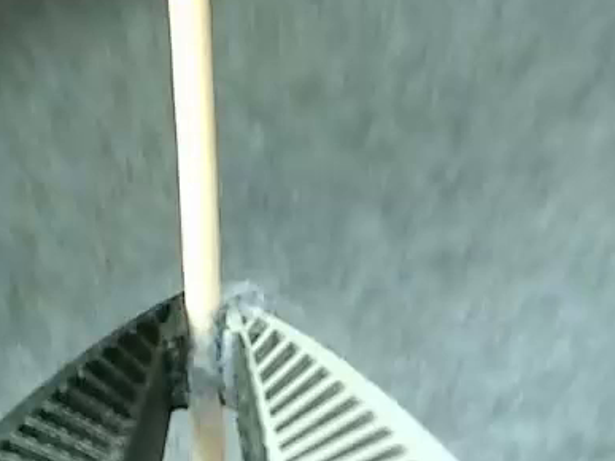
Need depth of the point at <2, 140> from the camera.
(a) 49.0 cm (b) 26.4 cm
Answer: (b) 26.4 cm
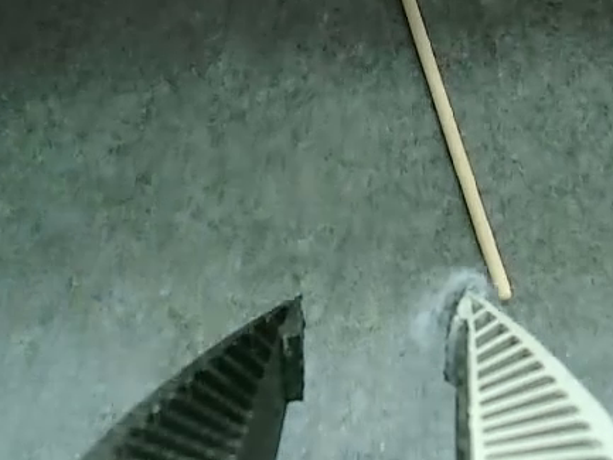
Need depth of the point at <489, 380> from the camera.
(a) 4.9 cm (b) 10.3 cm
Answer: (b) 10.3 cm
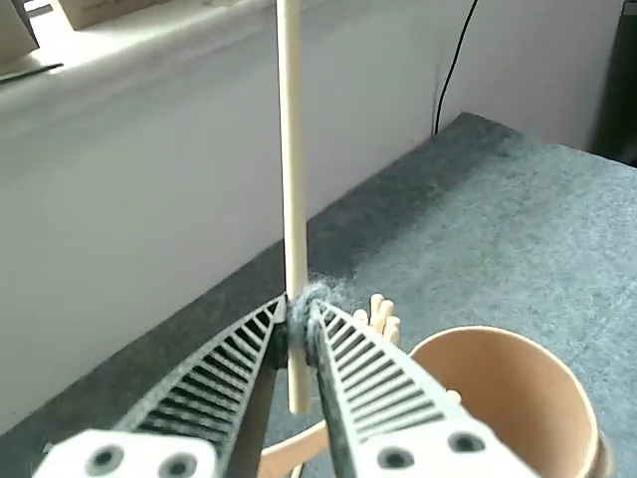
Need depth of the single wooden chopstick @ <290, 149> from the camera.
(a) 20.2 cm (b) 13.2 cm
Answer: (b) 13.2 cm
